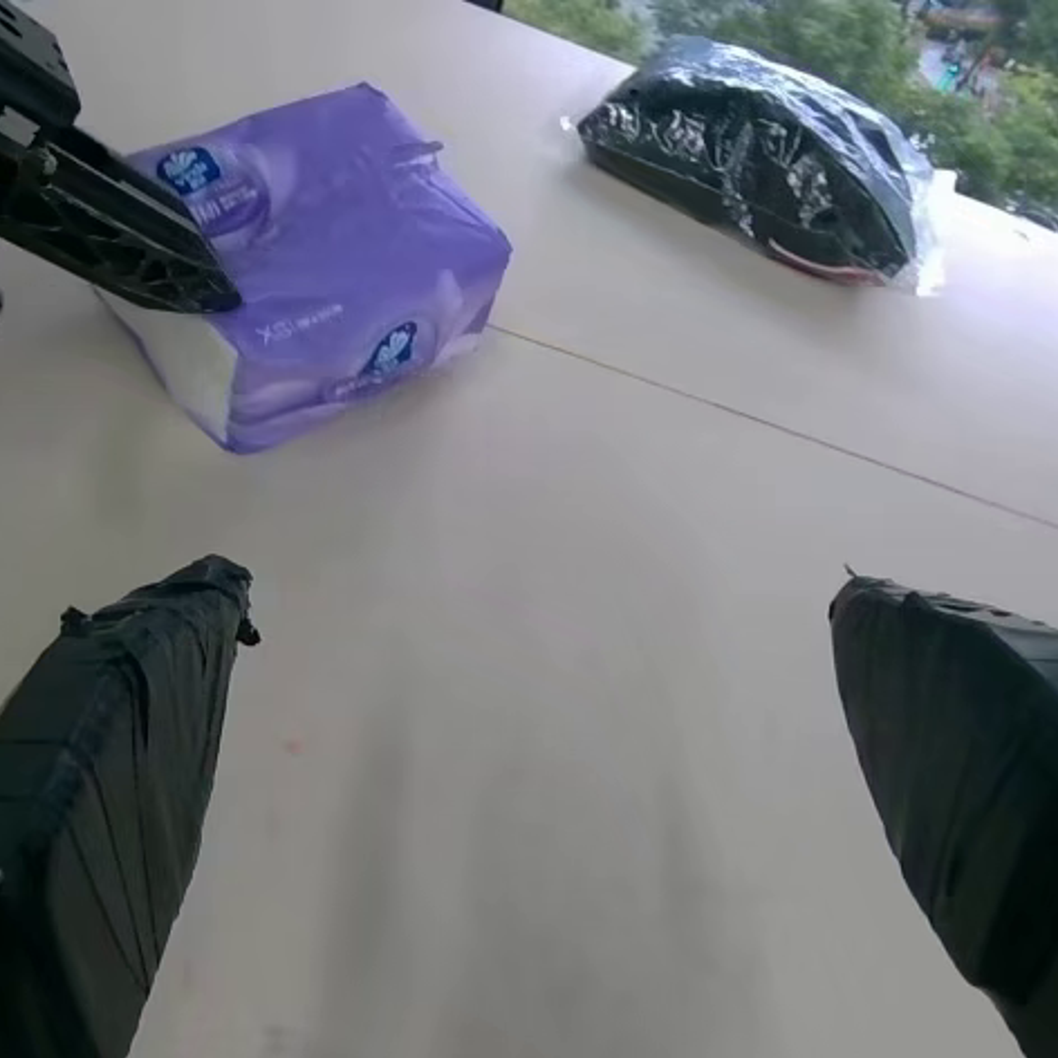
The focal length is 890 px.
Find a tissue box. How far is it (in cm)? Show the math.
Pixel: (366, 263)
Endpoints: (235, 123), (368, 397)
Size in the image = √((368 - 235)² + (397 - 123)²) = 305 px
Physical size ≈ 9.6 cm
Distance from the camera = focal length · physical size / size in the image = 890 · 9.6 / 305 = 28.0 cm
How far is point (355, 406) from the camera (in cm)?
29.4
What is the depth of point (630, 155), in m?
0.427
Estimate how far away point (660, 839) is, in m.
0.224
